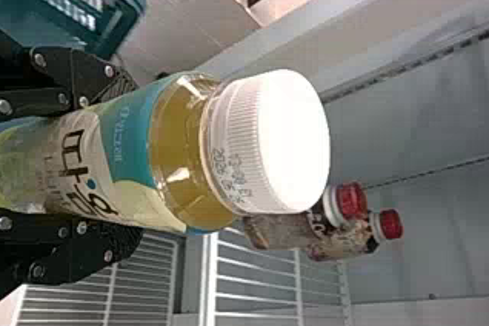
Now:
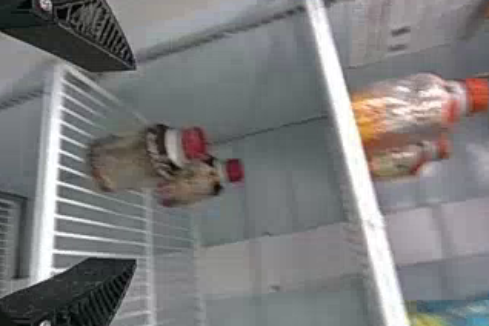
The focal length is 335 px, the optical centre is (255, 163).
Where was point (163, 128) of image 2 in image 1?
hidden
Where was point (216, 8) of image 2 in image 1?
[373, 52]
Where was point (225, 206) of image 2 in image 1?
[379, 258]
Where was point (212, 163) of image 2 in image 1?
[368, 218]
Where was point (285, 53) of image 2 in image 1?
[455, 88]
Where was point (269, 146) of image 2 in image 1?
[430, 192]
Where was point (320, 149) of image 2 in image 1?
out of view
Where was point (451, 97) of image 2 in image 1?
out of view
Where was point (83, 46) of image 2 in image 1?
moved
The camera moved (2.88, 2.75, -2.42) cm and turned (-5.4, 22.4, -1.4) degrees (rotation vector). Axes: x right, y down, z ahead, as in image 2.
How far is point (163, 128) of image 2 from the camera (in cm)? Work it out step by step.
Same point in image 1: hidden, so can't triangulate
Estimated depth ≈ 36.2 cm
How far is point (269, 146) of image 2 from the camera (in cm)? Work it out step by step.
Same point in image 1: (430, 192)
Lens distortion: small
Without the rotation = (430, 192) rotated by (5.4, -22.4, 1.4) degrees = (285, 161)
Shift in x = 285 - 269 = 16 px
Pixels from centre = 285 - 255 = 30 px
Depth = (focal length × move right - pixels from centre × move ahead) / shift = (335 × 2.88 - 30 × (-2.42)) / 16 = (964.8 - (-72.6)) / 16 = 1037.4 / 16 = 64.8 cm
